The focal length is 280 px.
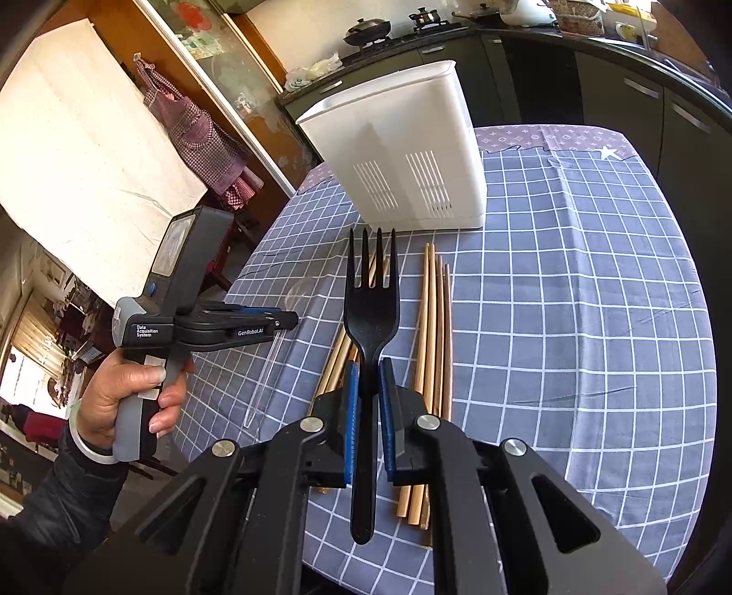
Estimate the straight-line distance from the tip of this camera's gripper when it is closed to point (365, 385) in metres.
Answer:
0.014

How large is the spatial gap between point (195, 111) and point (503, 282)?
1.335 meters

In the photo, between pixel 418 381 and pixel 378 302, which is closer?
pixel 378 302

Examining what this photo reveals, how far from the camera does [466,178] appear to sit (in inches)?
8.25

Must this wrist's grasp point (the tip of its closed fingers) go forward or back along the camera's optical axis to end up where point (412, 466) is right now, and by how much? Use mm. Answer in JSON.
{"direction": "back", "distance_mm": 62}

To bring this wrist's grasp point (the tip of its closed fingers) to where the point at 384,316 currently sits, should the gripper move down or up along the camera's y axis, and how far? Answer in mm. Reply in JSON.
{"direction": "up", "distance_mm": 30}

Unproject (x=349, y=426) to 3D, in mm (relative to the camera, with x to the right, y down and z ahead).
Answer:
(-4, 38, 81)

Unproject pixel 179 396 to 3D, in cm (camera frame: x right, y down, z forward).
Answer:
(-14.3, 7.3, 17.6)

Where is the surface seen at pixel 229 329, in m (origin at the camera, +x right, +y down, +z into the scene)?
(-0.094, 0.020, 0.183)

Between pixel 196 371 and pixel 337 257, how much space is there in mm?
255

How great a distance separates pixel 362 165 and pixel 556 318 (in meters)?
0.209

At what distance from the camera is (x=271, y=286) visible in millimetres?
361

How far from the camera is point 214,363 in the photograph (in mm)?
330

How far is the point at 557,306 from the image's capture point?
0.592 ft

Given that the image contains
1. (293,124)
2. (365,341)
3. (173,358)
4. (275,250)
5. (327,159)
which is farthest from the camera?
(293,124)

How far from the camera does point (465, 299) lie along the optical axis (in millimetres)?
224

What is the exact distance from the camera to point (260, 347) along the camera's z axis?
1.003 ft

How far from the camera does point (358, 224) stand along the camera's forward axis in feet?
1.127

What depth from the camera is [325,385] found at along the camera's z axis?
232 mm

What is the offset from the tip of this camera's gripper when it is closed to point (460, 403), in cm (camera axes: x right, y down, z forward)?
(6.7, 3.4, 5.1)

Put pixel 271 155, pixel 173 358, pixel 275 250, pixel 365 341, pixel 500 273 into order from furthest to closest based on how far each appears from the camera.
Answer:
1. pixel 271 155
2. pixel 275 250
3. pixel 500 273
4. pixel 173 358
5. pixel 365 341

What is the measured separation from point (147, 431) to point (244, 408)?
11.6 cm

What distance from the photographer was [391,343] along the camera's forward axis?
233 mm

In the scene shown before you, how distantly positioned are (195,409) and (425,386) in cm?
29.3

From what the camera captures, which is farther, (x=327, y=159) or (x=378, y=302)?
(x=327, y=159)

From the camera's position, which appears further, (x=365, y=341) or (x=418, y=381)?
(x=418, y=381)

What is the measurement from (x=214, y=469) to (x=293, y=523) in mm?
27
